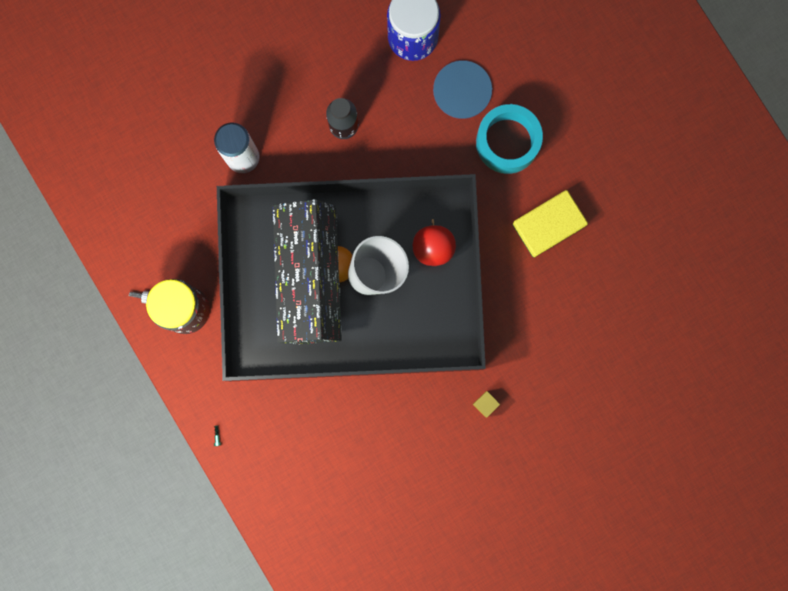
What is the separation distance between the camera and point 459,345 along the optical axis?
6.139 feet

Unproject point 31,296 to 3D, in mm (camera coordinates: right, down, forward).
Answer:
(-842, 3, 2750)

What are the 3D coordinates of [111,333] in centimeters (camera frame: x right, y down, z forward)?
(-65.6, 8.8, 274.1)

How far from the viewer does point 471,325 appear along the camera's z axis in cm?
187.4

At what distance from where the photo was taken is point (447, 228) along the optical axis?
188.8cm

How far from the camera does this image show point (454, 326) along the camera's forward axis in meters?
1.87

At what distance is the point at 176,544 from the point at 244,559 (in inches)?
6.25

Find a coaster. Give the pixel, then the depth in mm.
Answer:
[462, 89], 1907 mm

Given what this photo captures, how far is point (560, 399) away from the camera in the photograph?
1.87 meters

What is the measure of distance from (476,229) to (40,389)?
1.35m

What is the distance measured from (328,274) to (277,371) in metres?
0.20

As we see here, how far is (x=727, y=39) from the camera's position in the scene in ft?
9.17

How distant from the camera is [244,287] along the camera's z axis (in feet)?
6.17

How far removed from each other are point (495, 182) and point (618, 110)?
9.08 inches

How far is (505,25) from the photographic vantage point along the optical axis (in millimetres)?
1920

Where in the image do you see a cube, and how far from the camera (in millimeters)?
(485,404), 1837 millimeters
